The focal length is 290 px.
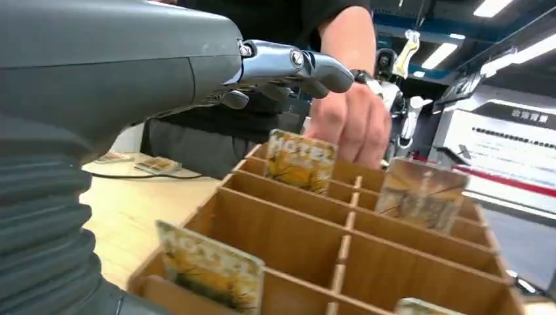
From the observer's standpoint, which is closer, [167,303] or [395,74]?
[167,303]

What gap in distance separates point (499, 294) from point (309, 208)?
12.1 cm

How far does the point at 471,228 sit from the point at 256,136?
440mm

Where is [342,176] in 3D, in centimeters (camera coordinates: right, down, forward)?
(5.7, 1.5, 24.8)

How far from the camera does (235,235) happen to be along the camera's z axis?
208 mm

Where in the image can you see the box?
(340,230)

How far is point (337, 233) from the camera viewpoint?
18.4 cm

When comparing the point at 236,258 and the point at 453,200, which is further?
the point at 453,200

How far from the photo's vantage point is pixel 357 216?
20.1 cm

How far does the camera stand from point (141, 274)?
0.141 metres

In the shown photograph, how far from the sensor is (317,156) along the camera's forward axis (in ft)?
0.695

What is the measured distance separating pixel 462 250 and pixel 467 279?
0.027m

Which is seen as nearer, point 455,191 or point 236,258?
point 236,258

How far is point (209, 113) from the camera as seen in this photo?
23.16 inches

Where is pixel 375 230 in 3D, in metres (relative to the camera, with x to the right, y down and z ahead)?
(0.069, 0.050, 0.198)

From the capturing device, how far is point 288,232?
0.640ft

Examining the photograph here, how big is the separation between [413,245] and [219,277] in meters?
0.135

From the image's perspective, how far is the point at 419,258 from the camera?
0.169 m
